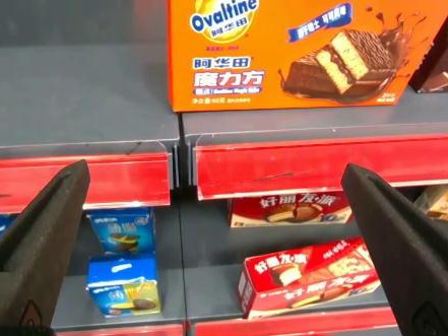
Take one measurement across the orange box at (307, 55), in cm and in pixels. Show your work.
Physical size ≈ 17.2 cm
Opposite edges: (170, 55), (424, 55)
Size in pixels = 424 - 170 = 254 px
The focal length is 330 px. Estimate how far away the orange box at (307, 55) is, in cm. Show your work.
Depth = focal length × physical size / size in pixels = 330 × 17.2 / 254 = 22.3 cm
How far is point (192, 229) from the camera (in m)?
0.665
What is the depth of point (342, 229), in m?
0.656
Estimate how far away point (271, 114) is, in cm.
24.9
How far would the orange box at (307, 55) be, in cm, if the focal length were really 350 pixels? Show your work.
Depth = focal length × physical size / size in pixels = 350 × 17.2 / 254 = 23.7 cm
